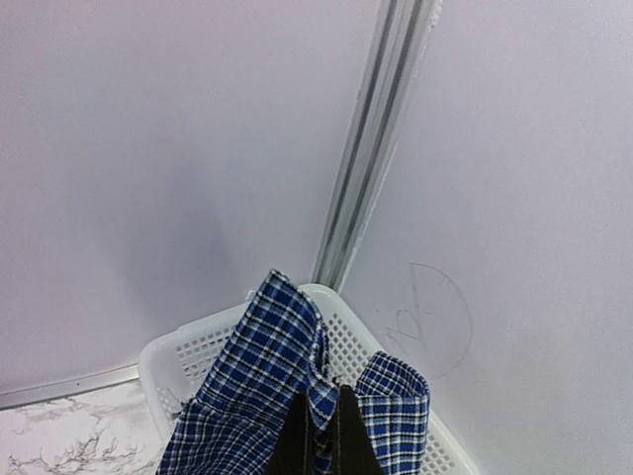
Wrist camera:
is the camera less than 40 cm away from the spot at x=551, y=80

Yes.

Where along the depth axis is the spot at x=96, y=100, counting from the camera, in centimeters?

19.8 cm.

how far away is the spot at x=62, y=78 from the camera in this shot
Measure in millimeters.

174 mm.

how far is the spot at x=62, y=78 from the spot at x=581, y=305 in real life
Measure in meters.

0.398 m.

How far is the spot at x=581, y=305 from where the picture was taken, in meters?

0.188 m.

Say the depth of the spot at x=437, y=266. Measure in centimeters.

31.9 cm.

